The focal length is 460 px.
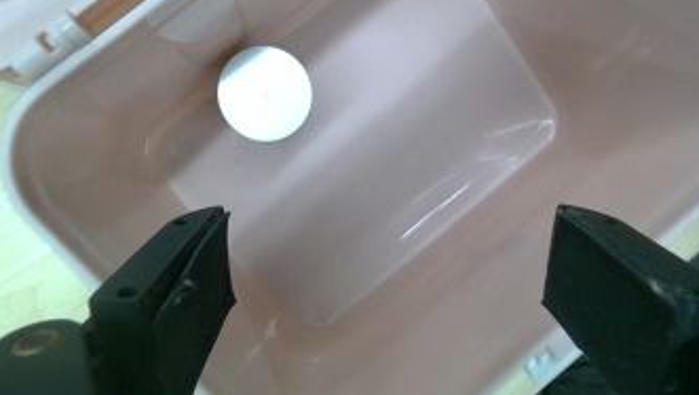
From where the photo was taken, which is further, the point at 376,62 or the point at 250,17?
the point at 376,62

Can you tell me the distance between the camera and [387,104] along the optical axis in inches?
10.27

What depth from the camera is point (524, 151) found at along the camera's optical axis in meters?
0.278

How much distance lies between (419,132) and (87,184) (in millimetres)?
173

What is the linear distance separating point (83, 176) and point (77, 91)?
40 mm

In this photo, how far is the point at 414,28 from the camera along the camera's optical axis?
0.258 m

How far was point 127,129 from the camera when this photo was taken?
0.213 m

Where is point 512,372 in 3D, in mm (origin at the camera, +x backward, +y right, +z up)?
(-151, 54, -58)

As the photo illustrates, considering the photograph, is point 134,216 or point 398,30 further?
point 398,30

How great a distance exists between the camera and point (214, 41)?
196 mm

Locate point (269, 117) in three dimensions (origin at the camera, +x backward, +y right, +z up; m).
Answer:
(-0.198, -0.035, 0.034)

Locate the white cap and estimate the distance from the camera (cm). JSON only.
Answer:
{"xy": [265, 93], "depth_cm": 19.6}

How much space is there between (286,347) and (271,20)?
0.583ft

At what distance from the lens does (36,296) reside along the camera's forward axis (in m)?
0.241

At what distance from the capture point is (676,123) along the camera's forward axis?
19.8 cm

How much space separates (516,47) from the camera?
270mm

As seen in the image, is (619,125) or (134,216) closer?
(134,216)

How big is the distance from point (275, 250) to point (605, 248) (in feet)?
0.656
